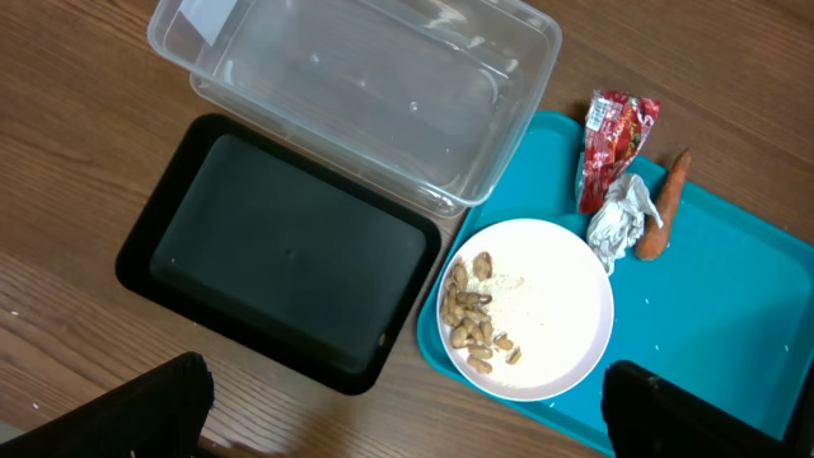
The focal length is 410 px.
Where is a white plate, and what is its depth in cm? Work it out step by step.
Location: (547, 275)
Edges: (525, 219), (525, 401)
Apparent size = 401 - 219 = 182 px
Real size ≈ 18.9 cm
Depth = focal length · real size / apparent size = 410 · 18.9 / 182 = 42.6 cm
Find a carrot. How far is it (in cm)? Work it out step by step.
Location: (663, 202)
Edges: (646, 258), (690, 153)
Apparent size = √((690 - 646)² + (258 - 153)²) = 114 px
Real size ≈ 12.2 cm
Depth = focal length · real size / apparent size = 410 · 12.2 / 114 = 43.9 cm
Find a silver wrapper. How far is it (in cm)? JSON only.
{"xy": [621, 219], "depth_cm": 42.1}
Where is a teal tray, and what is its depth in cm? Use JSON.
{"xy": [725, 332], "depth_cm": 46.0}
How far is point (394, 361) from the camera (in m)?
0.43
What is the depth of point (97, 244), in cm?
41.7
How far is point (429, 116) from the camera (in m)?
0.45
